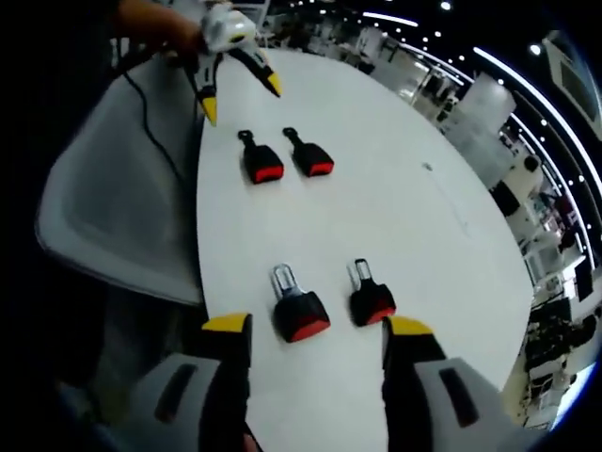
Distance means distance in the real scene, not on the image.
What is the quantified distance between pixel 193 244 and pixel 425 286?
36.2 cm

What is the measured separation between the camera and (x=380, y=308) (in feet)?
0.69

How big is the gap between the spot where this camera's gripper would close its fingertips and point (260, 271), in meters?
0.12

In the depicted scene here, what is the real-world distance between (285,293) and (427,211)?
0.36 m

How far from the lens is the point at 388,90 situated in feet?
3.61

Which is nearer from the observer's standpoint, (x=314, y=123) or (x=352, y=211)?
(x=352, y=211)

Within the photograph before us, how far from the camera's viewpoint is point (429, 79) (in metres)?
2.71

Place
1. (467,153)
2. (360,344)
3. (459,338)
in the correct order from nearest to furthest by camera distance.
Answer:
(360,344) → (459,338) → (467,153)

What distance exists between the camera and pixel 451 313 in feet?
0.89

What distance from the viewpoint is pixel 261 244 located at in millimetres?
247

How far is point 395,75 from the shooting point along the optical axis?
280.3 centimetres

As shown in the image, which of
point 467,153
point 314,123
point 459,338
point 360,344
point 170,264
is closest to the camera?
point 170,264

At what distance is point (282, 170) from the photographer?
0.29 m

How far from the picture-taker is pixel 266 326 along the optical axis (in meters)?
0.20

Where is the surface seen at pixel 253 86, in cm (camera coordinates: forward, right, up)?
(52.4, -18.4, 48.4)

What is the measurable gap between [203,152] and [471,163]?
3.11 metres

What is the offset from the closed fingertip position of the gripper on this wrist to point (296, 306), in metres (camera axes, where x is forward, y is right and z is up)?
(0.071, -0.016, -0.018)

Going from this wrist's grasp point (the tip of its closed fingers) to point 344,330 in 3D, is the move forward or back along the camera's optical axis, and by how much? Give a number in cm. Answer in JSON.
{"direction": "forward", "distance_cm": 9.2}

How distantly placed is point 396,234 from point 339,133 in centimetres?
29.4

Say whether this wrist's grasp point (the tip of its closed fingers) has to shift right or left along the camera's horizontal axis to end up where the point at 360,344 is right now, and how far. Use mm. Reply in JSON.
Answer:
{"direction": "right", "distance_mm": 61}

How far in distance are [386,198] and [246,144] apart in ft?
0.94

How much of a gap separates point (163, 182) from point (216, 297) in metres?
0.17

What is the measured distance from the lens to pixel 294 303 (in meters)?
0.20

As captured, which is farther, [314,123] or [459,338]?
[314,123]

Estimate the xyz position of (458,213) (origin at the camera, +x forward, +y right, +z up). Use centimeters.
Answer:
(44.8, 43.0, 4.8)

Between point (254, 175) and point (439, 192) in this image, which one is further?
point (439, 192)

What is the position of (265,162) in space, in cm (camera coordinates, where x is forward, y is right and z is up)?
(28.1, -6.3, 10.1)
